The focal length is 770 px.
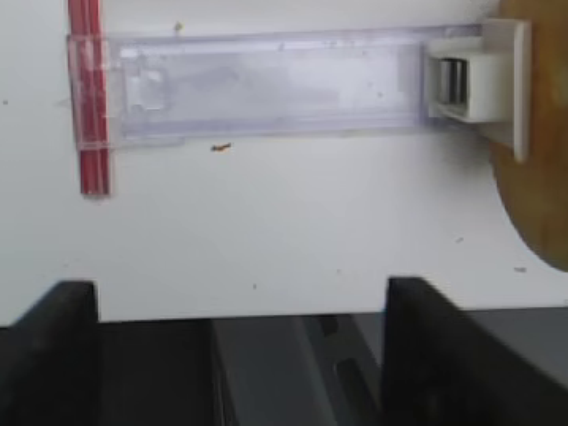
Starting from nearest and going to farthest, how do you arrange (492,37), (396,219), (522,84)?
(522,84) < (492,37) < (396,219)

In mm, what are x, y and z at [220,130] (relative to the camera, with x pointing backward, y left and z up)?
(-268, 22, 29)

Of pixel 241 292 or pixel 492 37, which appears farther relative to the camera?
pixel 241 292

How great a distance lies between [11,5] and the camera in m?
0.250

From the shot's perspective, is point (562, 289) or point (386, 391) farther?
point (562, 289)

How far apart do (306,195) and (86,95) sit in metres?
0.085

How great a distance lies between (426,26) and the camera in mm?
265

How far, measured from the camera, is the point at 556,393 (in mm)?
86

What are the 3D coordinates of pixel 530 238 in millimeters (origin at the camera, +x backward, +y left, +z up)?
(-235, -72, -7)

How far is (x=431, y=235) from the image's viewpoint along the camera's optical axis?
0.286 meters

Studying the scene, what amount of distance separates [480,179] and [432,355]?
194mm

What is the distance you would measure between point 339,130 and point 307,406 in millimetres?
496

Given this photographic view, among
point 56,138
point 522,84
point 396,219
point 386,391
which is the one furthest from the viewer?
point 396,219

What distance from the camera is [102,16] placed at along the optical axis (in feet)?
0.831

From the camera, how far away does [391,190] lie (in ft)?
0.920

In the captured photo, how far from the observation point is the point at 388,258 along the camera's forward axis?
0.287 meters

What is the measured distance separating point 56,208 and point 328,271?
100 millimetres

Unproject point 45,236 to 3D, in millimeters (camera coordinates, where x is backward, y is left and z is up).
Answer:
(-272, 85, -8)

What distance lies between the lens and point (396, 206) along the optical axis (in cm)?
28.2

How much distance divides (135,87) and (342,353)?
46.9cm

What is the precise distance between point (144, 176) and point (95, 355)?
0.159 m

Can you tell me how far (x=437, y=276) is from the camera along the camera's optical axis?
291mm

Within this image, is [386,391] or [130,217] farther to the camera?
[130,217]
